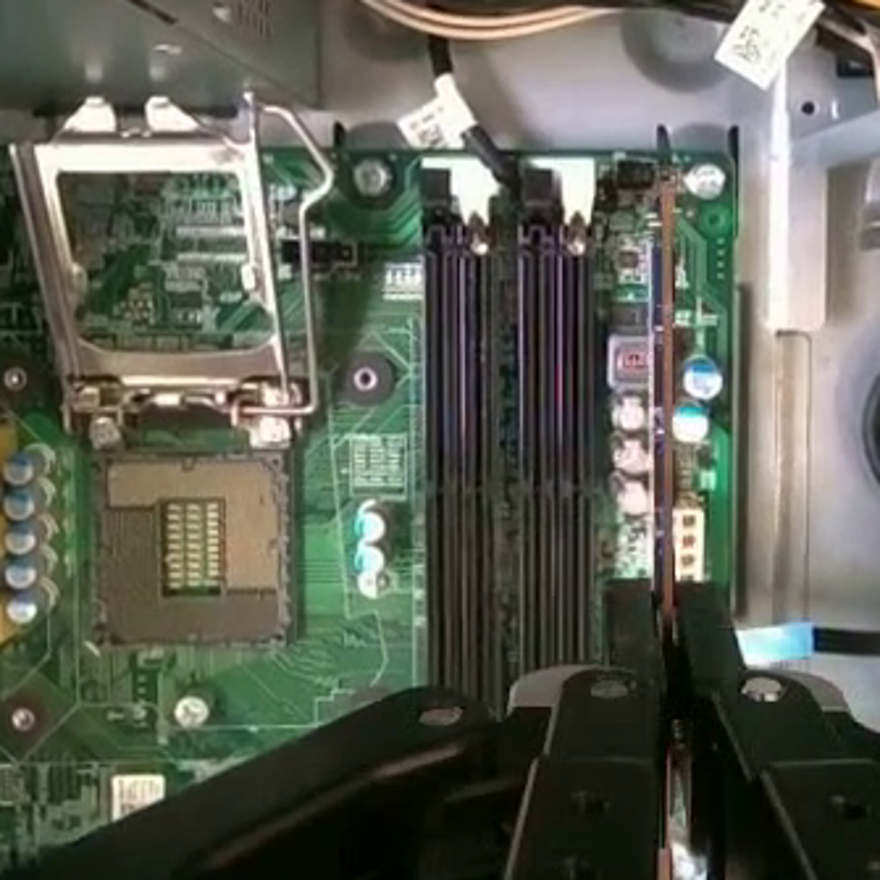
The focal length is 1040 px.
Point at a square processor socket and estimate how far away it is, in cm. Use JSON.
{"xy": [190, 568], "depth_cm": 22.5}
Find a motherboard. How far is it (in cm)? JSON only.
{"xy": [45, 608], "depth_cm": 22.4}
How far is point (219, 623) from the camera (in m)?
0.224
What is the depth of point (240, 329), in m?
0.223
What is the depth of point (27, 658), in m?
0.225
